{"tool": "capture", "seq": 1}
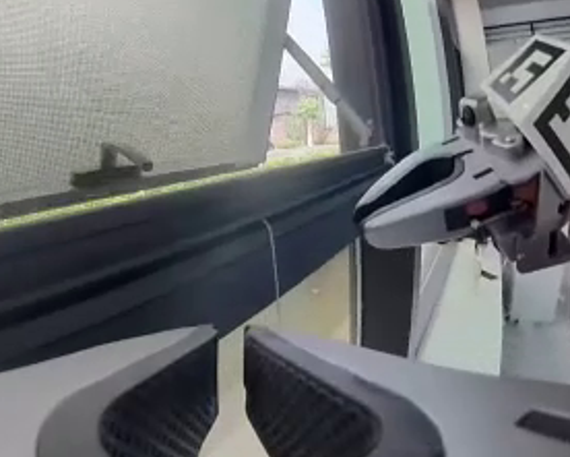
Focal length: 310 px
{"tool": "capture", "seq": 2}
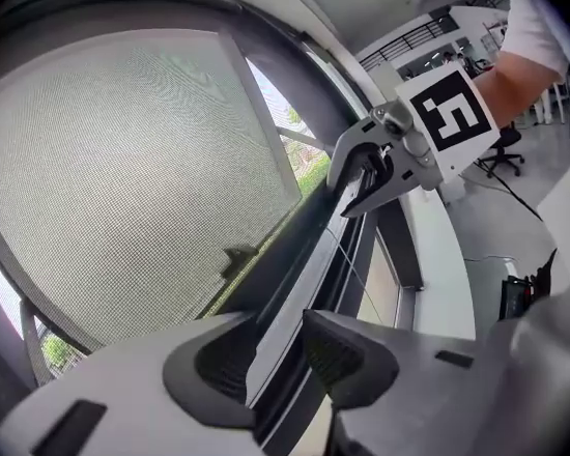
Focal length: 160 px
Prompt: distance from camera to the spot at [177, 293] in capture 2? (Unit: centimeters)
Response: 31.0 cm

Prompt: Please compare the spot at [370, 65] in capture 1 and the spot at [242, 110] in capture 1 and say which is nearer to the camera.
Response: The spot at [370, 65] in capture 1

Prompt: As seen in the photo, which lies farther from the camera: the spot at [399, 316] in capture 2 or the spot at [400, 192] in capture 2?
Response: The spot at [399, 316] in capture 2

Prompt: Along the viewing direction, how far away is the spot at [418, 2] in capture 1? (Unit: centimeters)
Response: 141.1 cm

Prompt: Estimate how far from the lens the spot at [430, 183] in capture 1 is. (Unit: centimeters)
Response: 25.7 cm

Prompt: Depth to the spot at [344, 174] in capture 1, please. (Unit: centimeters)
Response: 40.1 cm

